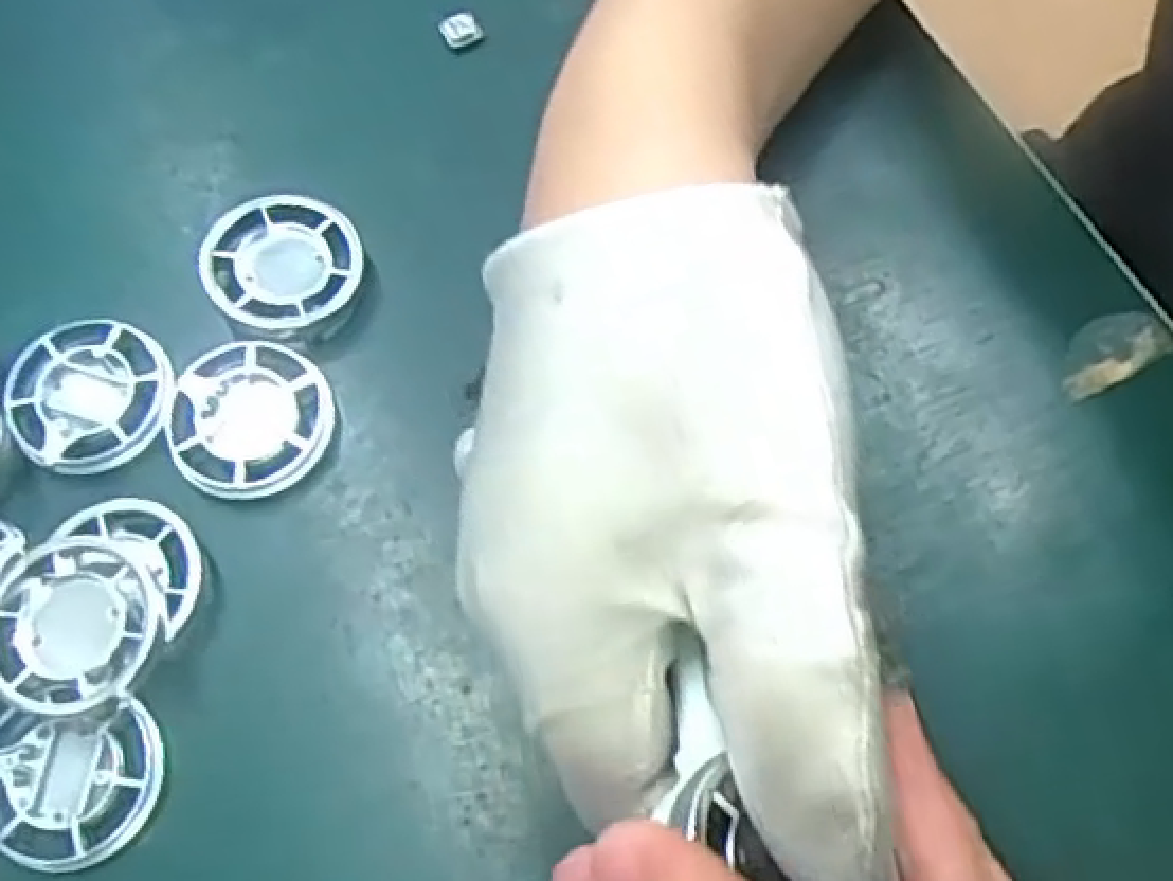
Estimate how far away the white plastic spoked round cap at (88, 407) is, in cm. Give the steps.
Opposite edges: (3, 390), (172, 390)
Real size ≈ 4.1 cm
Apparent size = 172 - 3 = 169 px
Focal length ≈ 1220 px
Distance = focal length * real size / apparent size = 1220 * 4.1 / 169 = 29.6 cm
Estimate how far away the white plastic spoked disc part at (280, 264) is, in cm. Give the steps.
Opposite edges: (197, 264), (365, 264)
Real size ≈ 4.2 cm
Apparent size = 365 - 197 = 168 px
Distance = focal length * real size / apparent size = 1220 * 4.2 / 168 = 30.5 cm
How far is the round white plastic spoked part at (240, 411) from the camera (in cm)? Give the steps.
Opposite edges: (166, 421), (336, 420)
Real size ≈ 4.1 cm
Apparent size = sqrt((336 - 166)^2 + (421 - 420)^2) = 170 px
Distance = focal length * real size / apparent size = 1220 * 4.1 / 170 = 29.4 cm
